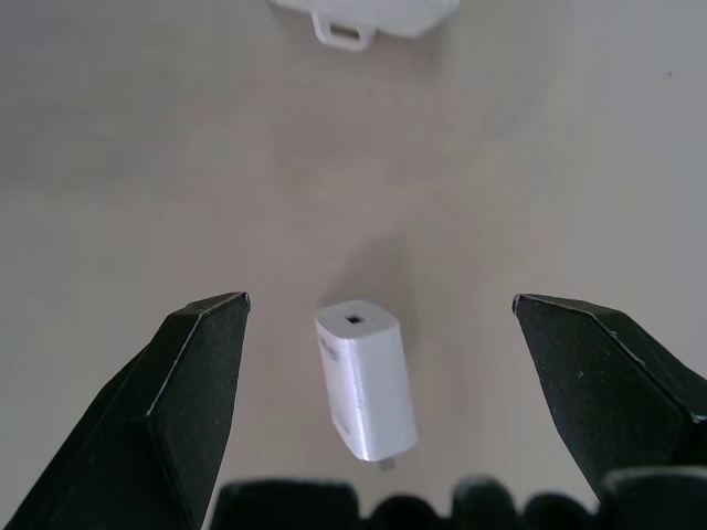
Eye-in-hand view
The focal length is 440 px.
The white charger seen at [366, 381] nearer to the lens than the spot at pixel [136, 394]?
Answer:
No.
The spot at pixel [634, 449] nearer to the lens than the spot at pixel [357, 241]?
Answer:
Yes.
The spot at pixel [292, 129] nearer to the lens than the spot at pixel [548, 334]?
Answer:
No.
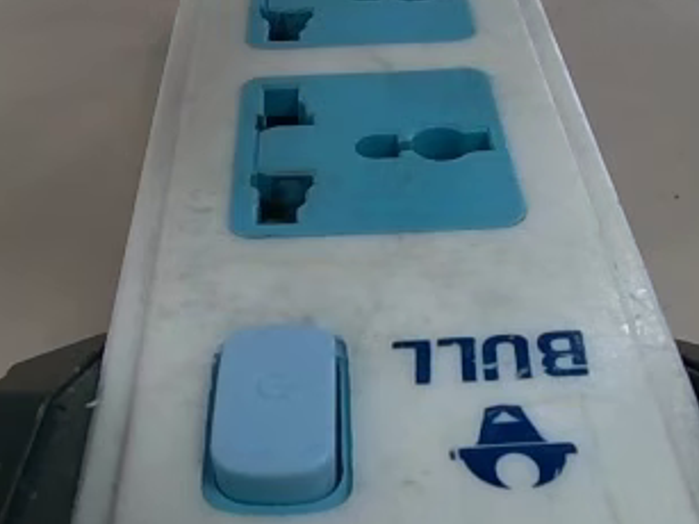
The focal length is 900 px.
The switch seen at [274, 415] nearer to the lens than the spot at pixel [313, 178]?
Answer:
Yes.
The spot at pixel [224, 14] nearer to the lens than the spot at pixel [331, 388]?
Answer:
No.
